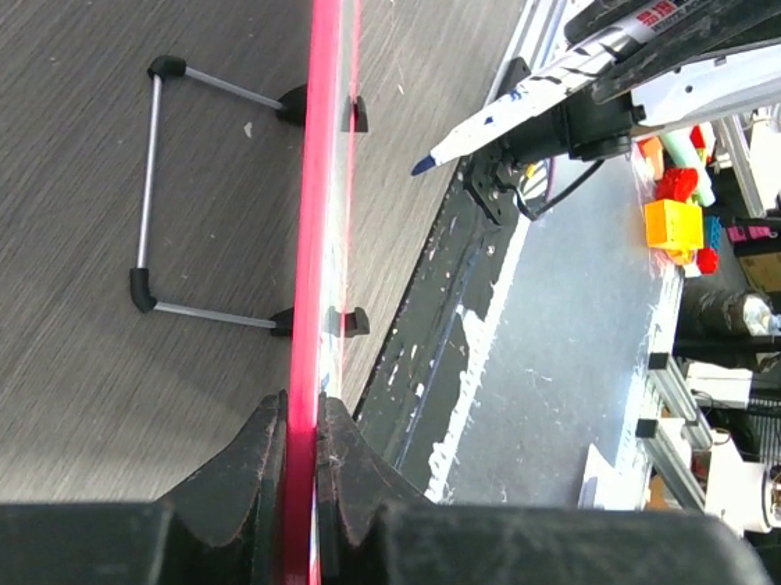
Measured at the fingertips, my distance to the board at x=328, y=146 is 63 millimeters.
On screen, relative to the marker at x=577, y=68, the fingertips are lower.
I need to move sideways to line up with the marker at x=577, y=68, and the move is 73 millimeters to the right.
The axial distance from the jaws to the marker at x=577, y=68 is 70 millimeters.
